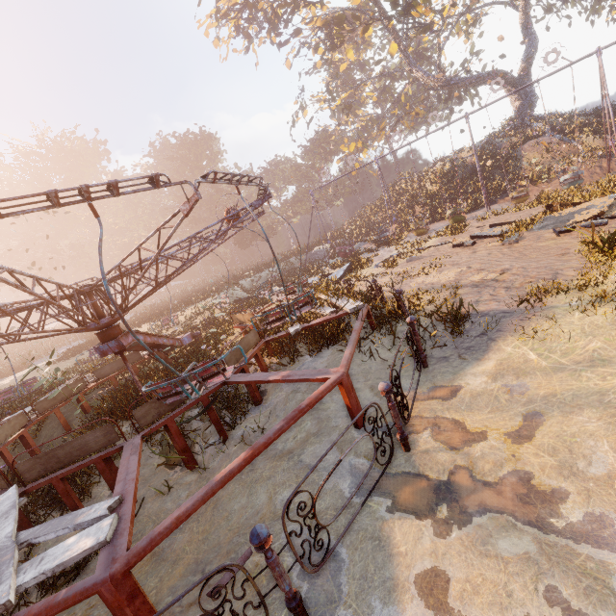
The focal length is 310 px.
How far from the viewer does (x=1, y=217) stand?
3035 mm

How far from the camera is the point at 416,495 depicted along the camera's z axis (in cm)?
327

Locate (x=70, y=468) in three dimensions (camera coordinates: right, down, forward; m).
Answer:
(-3.71, 2.50, 4.81)

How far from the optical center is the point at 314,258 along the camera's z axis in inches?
1282

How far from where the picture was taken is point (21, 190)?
5222 centimetres

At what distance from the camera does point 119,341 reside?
7359 mm

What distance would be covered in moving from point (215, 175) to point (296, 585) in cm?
509

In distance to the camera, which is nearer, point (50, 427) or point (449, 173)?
point (50, 427)

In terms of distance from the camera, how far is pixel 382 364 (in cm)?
607

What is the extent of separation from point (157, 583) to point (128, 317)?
5373 cm

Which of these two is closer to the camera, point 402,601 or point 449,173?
point 402,601

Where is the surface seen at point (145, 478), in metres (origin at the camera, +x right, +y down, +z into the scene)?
(-3.18, 3.35, 6.03)

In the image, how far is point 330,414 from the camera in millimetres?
5180

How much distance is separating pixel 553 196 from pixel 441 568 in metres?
19.2

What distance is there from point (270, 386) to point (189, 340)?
648cm

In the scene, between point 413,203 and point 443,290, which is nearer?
point 443,290

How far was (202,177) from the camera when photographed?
15.4 feet

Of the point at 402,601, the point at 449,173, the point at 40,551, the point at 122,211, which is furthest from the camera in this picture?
the point at 122,211

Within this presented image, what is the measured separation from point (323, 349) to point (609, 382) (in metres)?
4.99

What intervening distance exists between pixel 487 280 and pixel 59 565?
895cm

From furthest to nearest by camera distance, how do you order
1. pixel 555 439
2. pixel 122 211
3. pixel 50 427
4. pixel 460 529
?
pixel 122 211 → pixel 50 427 → pixel 555 439 → pixel 460 529

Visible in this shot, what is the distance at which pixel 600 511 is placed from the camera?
2541 mm

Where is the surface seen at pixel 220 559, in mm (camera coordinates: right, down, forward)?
(-992, 2865, 3506)
